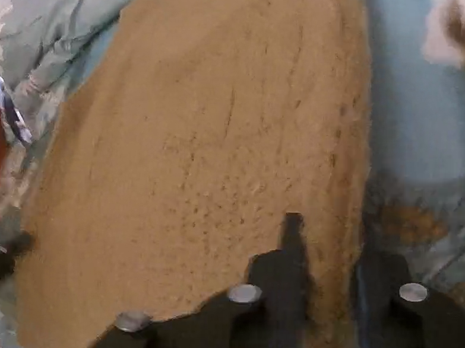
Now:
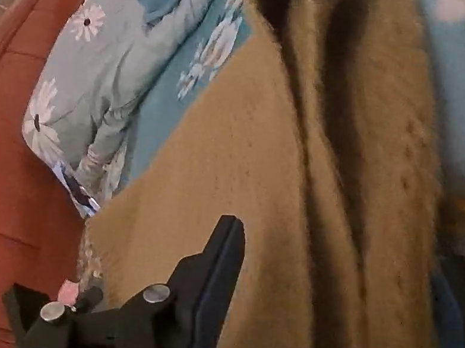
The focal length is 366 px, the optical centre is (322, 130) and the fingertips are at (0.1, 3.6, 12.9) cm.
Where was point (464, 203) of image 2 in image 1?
[410, 212]
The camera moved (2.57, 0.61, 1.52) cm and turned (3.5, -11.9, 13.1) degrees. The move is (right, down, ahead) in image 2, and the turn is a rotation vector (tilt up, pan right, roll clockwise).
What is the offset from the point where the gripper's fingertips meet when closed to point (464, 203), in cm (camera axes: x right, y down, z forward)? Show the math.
Match in image 1: (410, 212)
Lens distortion: significant, but it mostly cancels in the depth
Corrected for the turn = (410, 212) rotated by (-3.5, 11.9, -13.1) degrees = (519, 210)
Parallax in x = 519 - 464 = 55 px
Pixels from centre = 519 - 322 = 197 px
Depth = (focal length * move right - pixels from centre * move ahead) / parallax = (366 * 2.57 - 197 * 1.52) / 55 = (940.62 - 299.44) / 55 = 641.18 / 55 = 11.7 cm
Right of the camera: about 4.9 cm
Down from the camera: about 2.5 cm
Offset = (right, down, depth) - fingertips = (4.9, 2.5, 11.7) - (0.1, 3.6, 12.9) = (4.8, -1.1, -1.2) cm
Between the fingers? maybe
